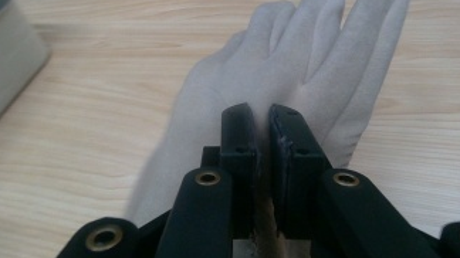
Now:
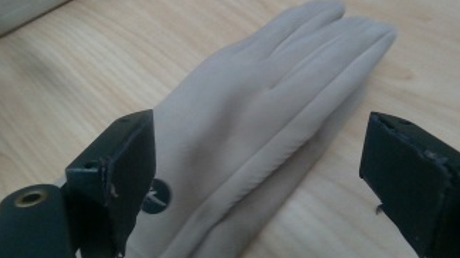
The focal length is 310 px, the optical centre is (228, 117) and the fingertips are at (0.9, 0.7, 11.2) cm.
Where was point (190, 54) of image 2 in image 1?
[106, 159]
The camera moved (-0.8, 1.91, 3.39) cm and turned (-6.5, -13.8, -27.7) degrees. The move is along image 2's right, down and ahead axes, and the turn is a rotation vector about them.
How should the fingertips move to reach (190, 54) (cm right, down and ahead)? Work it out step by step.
In image 1: (106, 159)
Lens distortion: small
Without the rotation = (106, 159) rotated by (6.5, 13.8, 27.7) degrees = (187, 83)
Disparity in y = 83 - 54 = 29 px
Pixels from centre = 83 - 117 = -34 px
Depth = (focal length * move down - pixels from centre * move ahead) / disparity = (310 * 1.91 - (-34) * 3.39) / 29 = (592.1 - (-115.26)) / 29 = 707.36 / 29 = 24.4 cm
Right of the camera = (x - centre x) * depth / focal length = (190 - 228) * 24.4 / 310 = -3.0 cm
Down from the camera = (y - centre y) * depth / focal length = (54 - 117) * 24.4 / 310 = -5.0 cm
From the fingertips = (right, down, depth) - fingertips = (-3.0, -5.0, 24.4) - (0.9, 0.7, 11.2) = (-3.9, -5.7, 13.2) cm
Between the fingers? no
